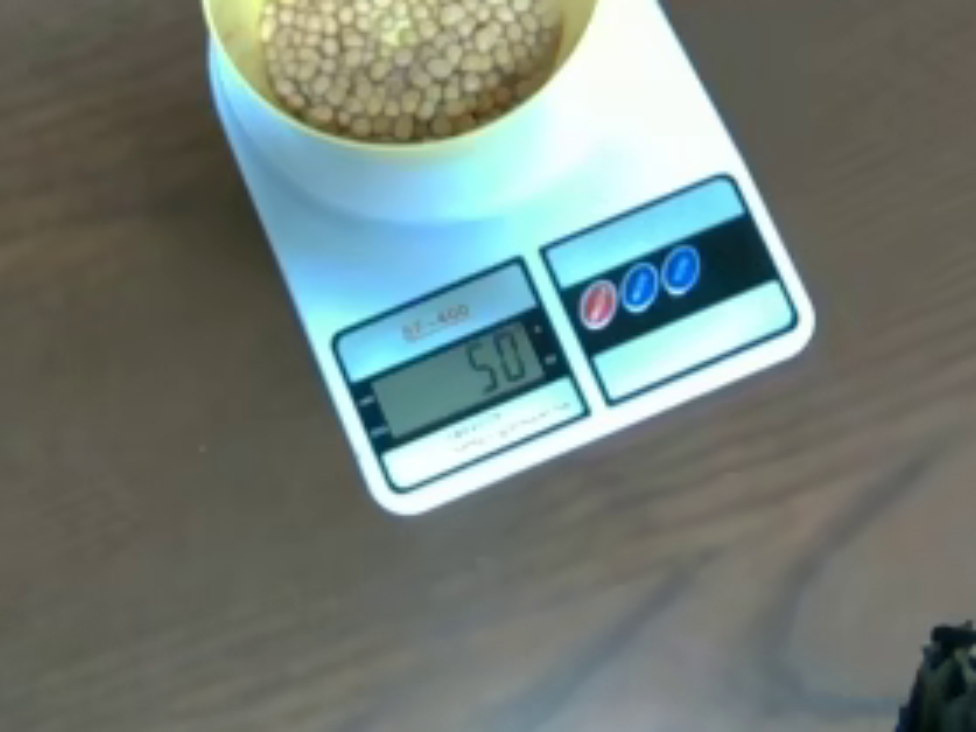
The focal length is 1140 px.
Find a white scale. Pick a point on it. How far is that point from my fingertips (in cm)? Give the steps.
Where the fingertips would meet: pixel (360, 722), depth ≈ 9.5 cm
White scale: pixel (515, 330), depth ≈ 36.3 cm
Ahead = object depth − fingertip depth = 36.3 − 9.5 = 26.8 cm
Right of the fingertips ≈ 4.7 cm
Down from the fingertips ≈ -3.0 cm
Total distance = √(ahead² + right² + down²) = √(26.8² + 4.7² + (-3.0)²) = 27.4 cm
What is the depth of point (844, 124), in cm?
39.0
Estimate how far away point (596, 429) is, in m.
0.357
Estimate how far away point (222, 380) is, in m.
0.386
